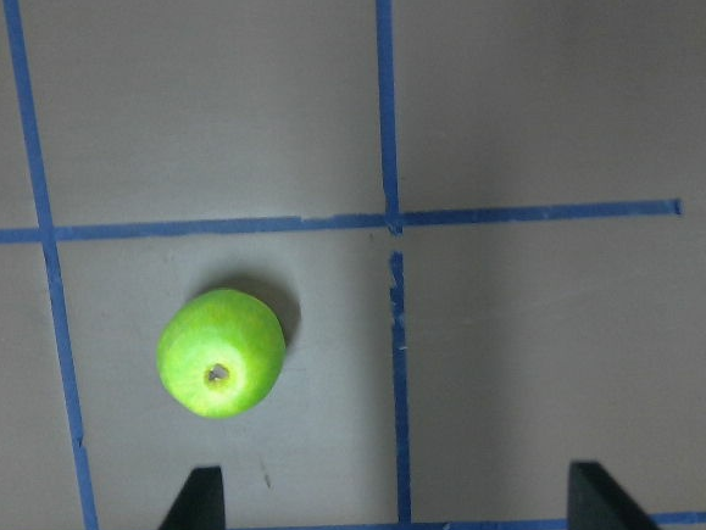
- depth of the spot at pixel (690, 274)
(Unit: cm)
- About 39.4cm from the camera.
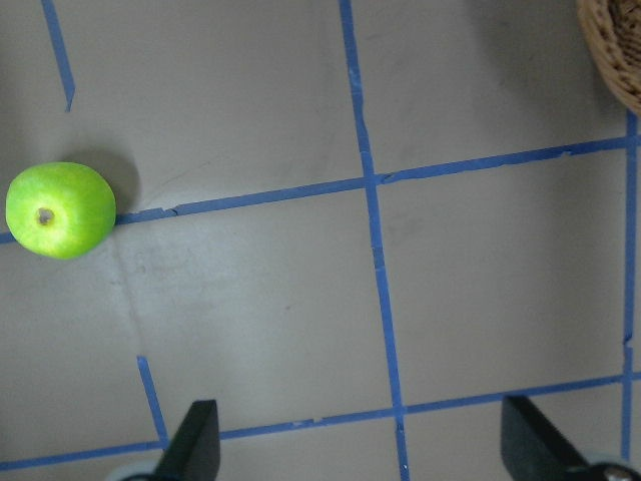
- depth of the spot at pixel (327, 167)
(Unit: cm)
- About 41.5cm from the camera.
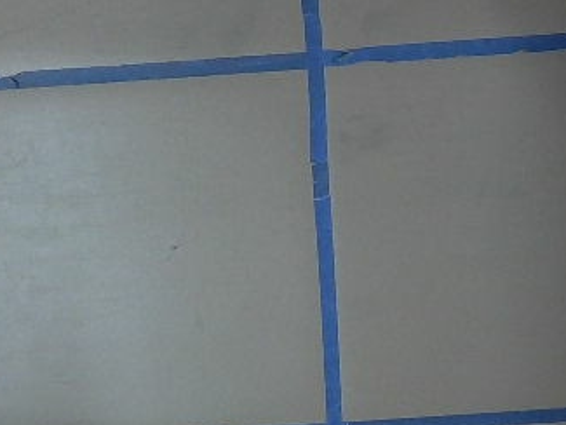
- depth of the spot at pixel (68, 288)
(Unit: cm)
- About 51.0cm from the camera.
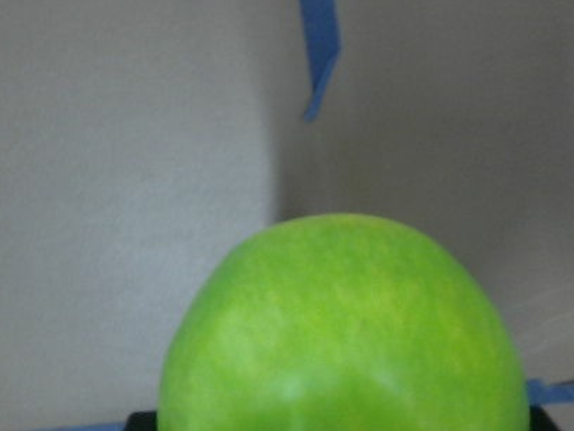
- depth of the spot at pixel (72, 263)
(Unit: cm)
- About 21.3cm from the camera.
